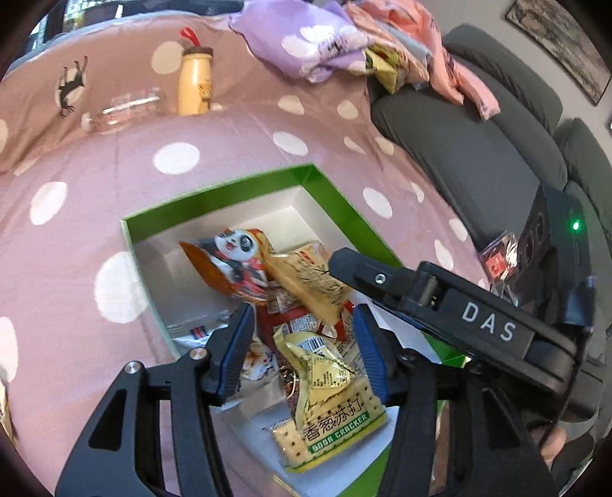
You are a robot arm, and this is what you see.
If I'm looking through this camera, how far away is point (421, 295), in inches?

2.9 in

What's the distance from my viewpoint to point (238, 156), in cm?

31.6 cm

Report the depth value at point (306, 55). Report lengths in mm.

343 mm

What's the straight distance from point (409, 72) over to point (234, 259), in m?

0.701 m

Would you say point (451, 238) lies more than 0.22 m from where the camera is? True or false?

true

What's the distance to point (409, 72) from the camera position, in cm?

48.5 cm

